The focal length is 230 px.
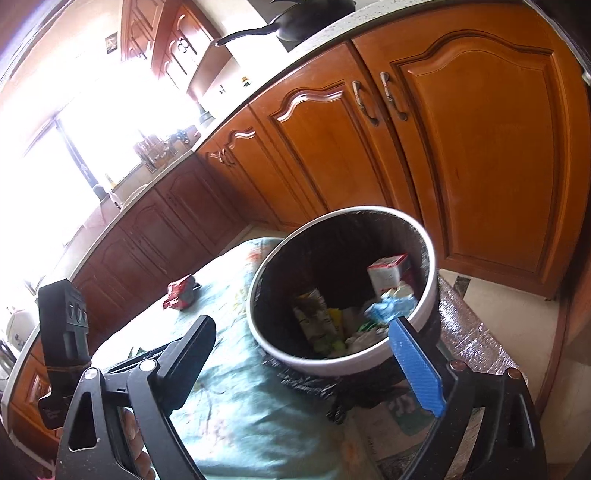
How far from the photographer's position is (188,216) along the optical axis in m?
1.461

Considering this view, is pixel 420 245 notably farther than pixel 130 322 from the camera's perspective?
No

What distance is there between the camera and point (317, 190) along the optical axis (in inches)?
32.30

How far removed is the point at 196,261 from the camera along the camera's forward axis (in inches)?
60.56

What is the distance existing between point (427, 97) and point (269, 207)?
3.234ft

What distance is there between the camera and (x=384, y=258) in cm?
28.5

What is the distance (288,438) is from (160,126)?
221.1 centimetres

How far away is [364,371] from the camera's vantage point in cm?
15.7

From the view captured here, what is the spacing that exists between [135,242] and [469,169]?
1724 millimetres

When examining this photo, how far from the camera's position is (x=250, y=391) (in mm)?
192

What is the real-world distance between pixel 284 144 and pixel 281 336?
2.172 ft

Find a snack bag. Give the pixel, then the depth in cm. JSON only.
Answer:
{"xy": [314, 318], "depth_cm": 27.0}

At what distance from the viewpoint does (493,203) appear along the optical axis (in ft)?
1.208

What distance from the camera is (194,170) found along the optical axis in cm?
142.0

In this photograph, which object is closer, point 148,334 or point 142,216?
point 148,334

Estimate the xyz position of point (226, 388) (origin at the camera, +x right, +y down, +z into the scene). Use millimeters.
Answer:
(-78, 163, 207)

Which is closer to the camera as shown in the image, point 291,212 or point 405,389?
point 405,389

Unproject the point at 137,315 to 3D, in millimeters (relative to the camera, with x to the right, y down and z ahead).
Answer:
(-1168, 533, 1336)
